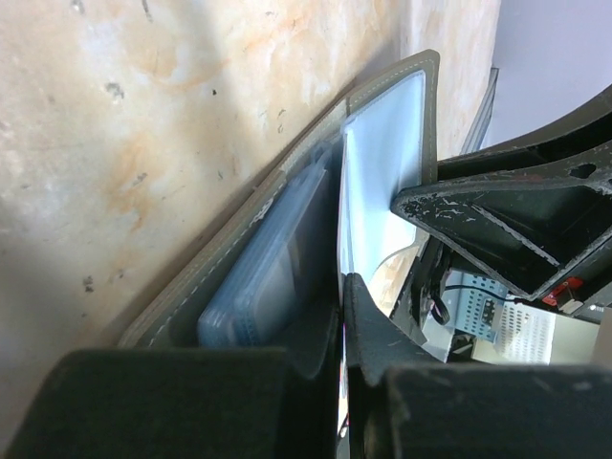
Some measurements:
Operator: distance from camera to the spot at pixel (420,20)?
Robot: ~0.199 metres
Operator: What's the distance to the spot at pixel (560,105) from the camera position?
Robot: ~0.560 metres
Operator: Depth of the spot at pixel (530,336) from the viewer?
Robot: ~0.729 metres
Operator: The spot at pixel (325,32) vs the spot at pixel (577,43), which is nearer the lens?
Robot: the spot at pixel (325,32)
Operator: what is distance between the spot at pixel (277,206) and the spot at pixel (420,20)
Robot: ~0.150 metres
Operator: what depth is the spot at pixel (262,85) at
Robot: ~0.100 metres
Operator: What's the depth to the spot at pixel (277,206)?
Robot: ~0.105 metres
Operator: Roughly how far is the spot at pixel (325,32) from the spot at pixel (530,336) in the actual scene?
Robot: ~0.778 metres
